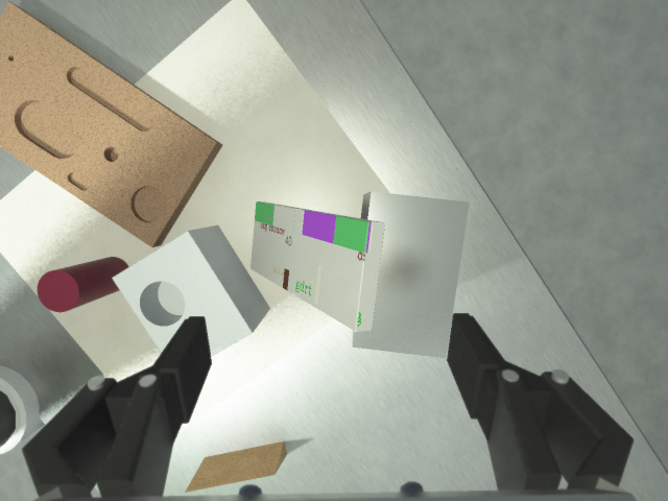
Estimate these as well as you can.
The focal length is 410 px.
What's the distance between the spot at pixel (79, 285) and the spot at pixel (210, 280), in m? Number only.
0.106
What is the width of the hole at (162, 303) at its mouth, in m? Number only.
0.037
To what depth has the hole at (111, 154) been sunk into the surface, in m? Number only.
0.011
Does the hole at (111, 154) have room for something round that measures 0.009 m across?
yes
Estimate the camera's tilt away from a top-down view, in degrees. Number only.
7
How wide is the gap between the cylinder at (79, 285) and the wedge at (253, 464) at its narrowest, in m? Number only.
0.194
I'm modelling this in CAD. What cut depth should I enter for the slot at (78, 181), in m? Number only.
0.004
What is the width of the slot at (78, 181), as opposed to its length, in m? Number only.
0.010
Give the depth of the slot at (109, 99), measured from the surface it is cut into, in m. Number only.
0.006
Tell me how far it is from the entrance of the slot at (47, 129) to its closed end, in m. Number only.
0.007
